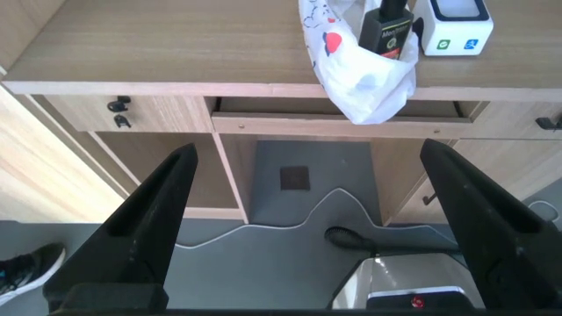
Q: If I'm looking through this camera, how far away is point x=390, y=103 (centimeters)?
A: The camera is 41 cm from point x=390, y=103.
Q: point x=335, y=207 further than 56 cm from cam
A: yes
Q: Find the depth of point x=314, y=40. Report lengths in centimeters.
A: I'd say 38 cm.
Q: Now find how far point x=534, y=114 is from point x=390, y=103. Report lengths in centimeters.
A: About 32 cm apart.
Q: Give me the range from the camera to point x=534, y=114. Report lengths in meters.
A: Its depth is about 0.52 m.
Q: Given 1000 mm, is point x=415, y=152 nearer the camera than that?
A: yes
